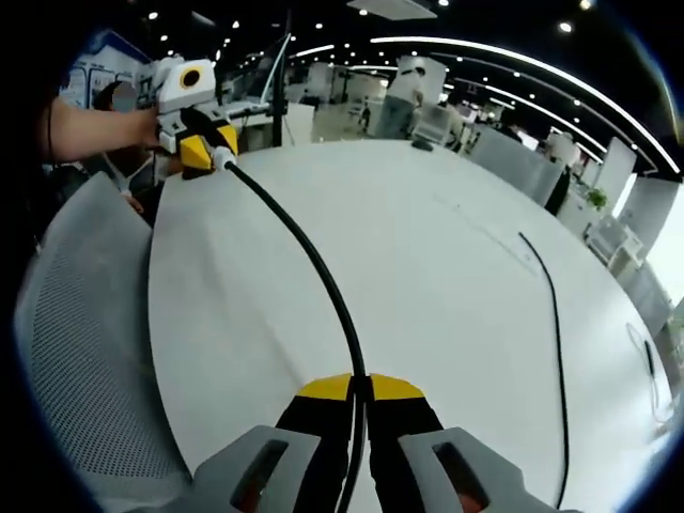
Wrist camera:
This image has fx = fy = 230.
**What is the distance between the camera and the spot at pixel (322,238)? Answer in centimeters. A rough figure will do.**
32

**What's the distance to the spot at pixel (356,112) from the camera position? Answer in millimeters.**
4103

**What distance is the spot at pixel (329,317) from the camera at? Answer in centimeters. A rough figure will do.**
23

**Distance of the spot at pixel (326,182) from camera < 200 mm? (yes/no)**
No

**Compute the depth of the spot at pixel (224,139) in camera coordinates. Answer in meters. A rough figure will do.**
0.18

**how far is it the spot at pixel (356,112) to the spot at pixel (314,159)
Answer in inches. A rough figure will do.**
184

